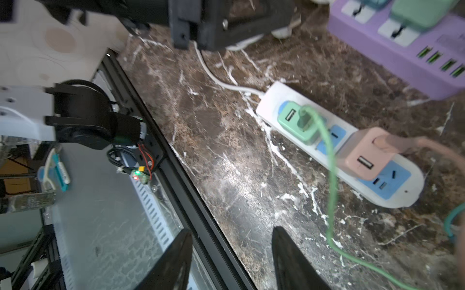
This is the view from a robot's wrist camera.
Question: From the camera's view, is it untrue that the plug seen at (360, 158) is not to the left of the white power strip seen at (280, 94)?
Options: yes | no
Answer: no

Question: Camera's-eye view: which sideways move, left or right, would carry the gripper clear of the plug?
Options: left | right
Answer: left

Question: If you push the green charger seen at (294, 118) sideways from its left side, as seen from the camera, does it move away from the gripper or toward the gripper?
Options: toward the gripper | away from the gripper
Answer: away from the gripper

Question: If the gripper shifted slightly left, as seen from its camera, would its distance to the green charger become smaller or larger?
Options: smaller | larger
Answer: larger

